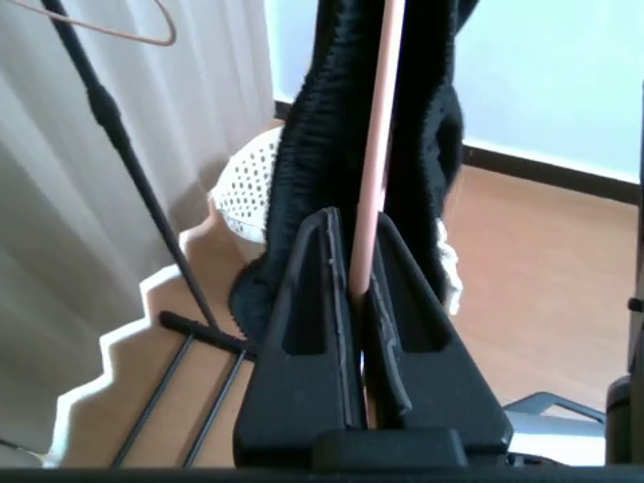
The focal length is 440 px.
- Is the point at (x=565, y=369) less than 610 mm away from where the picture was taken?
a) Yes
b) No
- b
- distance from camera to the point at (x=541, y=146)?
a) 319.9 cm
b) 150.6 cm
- b
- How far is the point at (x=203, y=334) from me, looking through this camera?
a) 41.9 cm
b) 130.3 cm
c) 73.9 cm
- b
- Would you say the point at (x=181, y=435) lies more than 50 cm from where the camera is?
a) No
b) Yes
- b
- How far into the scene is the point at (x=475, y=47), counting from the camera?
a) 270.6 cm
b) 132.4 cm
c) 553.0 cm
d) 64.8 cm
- b
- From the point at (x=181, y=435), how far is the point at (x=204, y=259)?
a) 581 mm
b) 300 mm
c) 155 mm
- a
